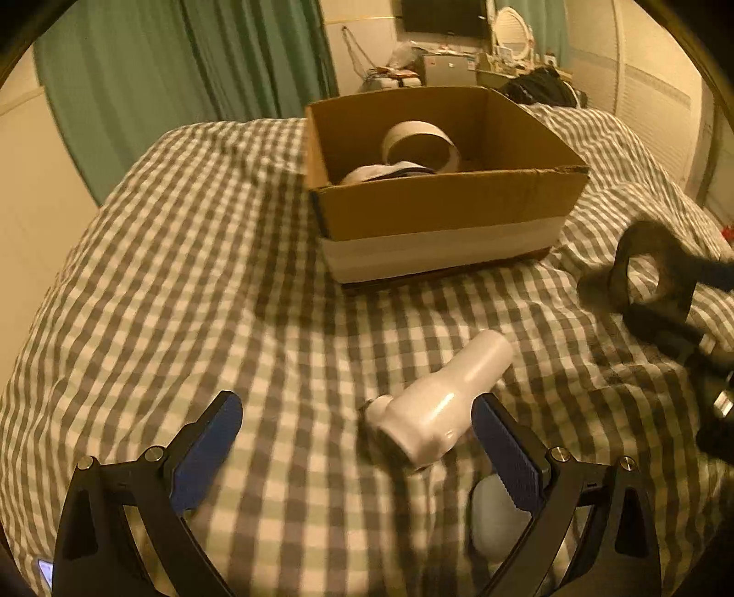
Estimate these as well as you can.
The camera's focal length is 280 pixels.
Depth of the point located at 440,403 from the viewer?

14.1 cm

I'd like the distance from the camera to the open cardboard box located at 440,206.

16.5 cm

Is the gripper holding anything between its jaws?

No, it looks empty.

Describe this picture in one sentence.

A gripper with two open jaws is over a bed with a checked cover, where a white handheld object lies in front of an open cardboard box, with green curtains and a cluttered room behind.

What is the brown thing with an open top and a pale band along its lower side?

It is an open cardboard box.

